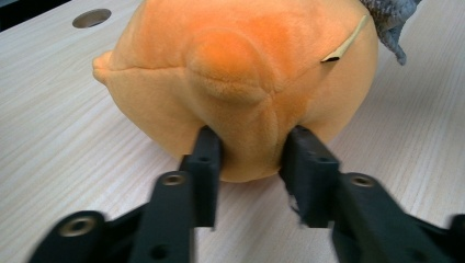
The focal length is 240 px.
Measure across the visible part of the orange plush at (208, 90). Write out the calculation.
Physical size ~ 11.4 cm
Opposite edges: (109, 90), (366, 90)
Size in pixels = 366 - 109 = 257 px
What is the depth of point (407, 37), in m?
0.22
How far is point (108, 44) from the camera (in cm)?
26.0
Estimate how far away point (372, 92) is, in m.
0.18
